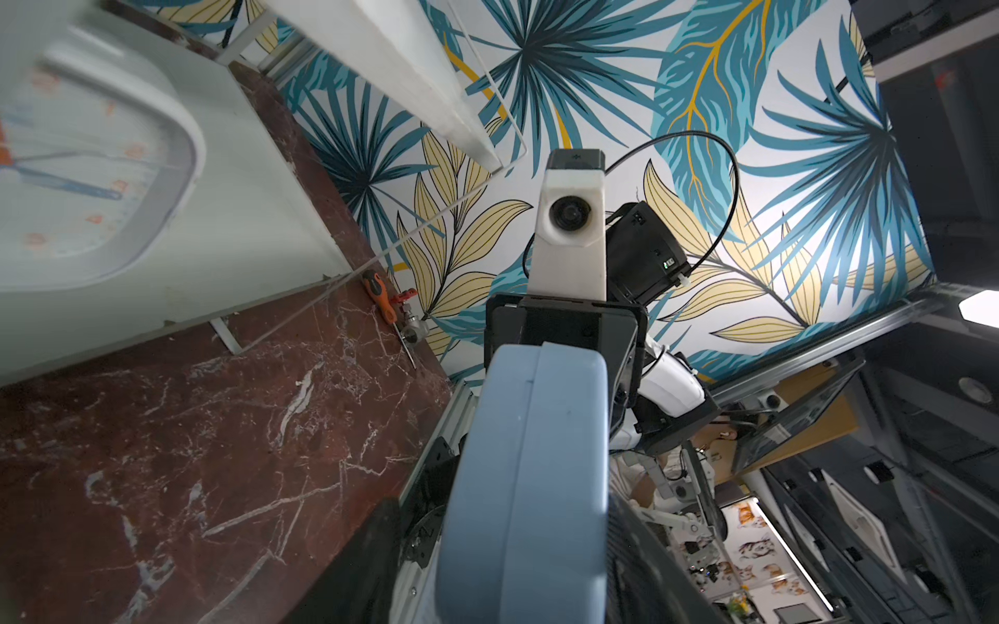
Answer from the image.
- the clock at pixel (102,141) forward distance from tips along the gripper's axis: 2.7 inches
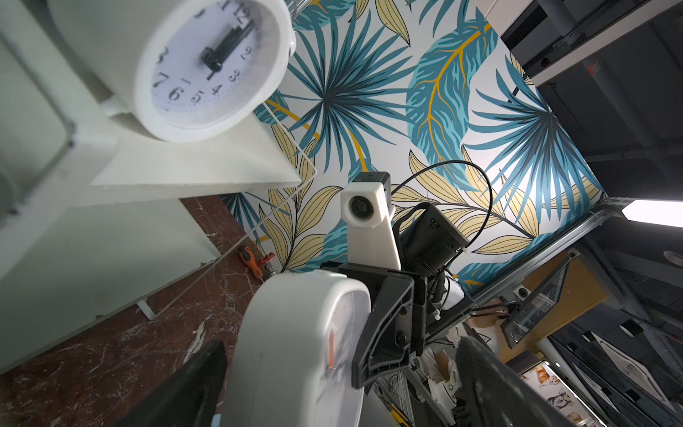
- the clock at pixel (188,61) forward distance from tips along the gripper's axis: 2.7 inches
